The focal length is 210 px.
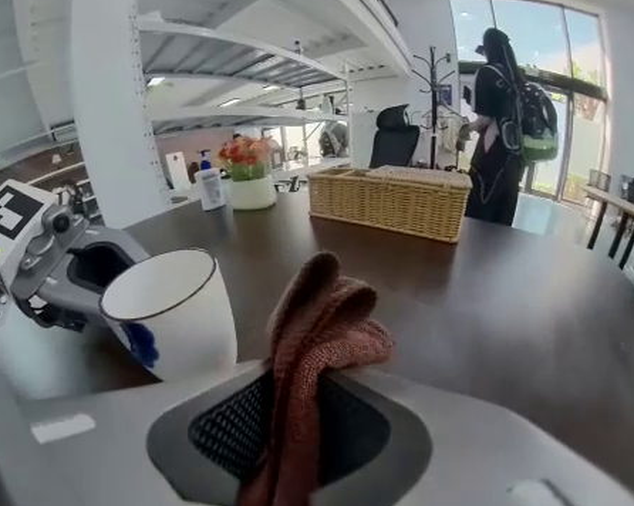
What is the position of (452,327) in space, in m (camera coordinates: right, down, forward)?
(0.136, 0.073, 0.190)

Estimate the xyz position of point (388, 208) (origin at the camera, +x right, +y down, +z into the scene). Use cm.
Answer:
(13.1, -8.1, 37.8)

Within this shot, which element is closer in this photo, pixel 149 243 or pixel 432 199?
pixel 432 199

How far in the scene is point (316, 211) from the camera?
0.471 meters

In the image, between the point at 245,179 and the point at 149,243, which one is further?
the point at 245,179

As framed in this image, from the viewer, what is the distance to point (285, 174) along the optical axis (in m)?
1.586

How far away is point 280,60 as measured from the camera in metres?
1.305

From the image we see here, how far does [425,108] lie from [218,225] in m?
5.286

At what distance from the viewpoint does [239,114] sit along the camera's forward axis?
105.1 cm

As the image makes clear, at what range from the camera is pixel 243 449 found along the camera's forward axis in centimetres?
6.9

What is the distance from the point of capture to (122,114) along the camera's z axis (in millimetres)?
515

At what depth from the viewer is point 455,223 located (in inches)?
12.92

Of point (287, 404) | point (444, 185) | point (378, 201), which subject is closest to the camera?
point (287, 404)

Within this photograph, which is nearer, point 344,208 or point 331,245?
point 331,245

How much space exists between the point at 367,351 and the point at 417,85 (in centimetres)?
564.6

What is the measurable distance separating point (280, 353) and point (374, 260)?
9.38 inches

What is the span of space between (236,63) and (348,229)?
1734 mm

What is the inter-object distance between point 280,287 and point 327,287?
169 mm

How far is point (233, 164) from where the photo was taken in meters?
0.478

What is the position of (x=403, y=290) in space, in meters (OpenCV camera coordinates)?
(0.102, 0.044, 0.245)

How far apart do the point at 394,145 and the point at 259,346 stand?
1.528 meters

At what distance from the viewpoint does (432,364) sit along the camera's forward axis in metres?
0.158

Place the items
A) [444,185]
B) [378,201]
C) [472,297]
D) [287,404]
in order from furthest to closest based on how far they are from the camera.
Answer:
[378,201], [444,185], [472,297], [287,404]
